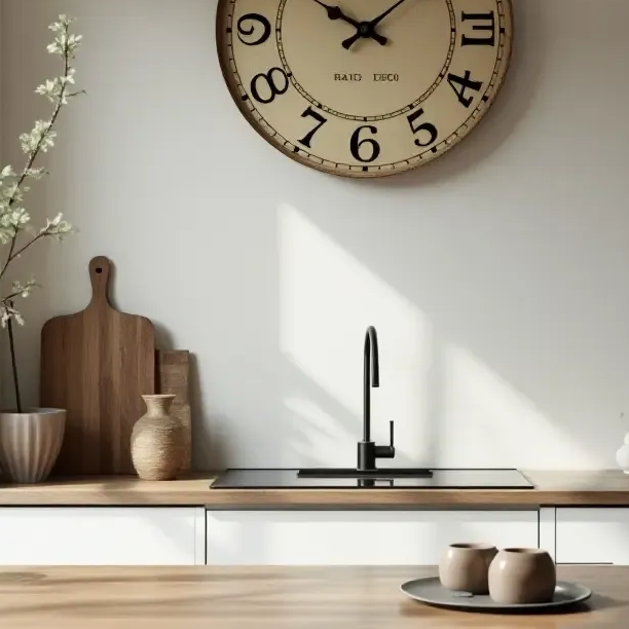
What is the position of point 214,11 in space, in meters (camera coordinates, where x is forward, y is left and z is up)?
(3.82, 0.29, 0.87)

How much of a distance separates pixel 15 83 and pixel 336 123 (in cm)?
93

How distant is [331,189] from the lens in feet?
12.6

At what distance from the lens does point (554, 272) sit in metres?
3.81

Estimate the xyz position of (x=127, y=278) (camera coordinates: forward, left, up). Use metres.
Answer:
(3.86, 0.54, 0.11)

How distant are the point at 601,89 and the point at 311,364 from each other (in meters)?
1.15

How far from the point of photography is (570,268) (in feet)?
12.5

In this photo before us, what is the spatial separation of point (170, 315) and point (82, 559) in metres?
0.76

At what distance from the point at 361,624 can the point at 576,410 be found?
200 centimetres

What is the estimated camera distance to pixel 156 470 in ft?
11.8

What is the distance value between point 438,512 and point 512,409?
541 millimetres

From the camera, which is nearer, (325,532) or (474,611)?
(474,611)

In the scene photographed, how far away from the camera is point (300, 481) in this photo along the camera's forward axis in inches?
140

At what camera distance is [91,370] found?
381 centimetres

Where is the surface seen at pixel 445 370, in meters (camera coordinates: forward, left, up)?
(3.82, -0.37, -0.16)

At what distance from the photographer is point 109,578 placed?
2.32 meters

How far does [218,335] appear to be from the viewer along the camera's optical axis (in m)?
3.85

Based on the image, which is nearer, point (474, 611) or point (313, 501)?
point (474, 611)

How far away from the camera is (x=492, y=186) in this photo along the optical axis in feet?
12.5

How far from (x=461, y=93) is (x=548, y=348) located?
772 millimetres

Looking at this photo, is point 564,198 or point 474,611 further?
point 564,198
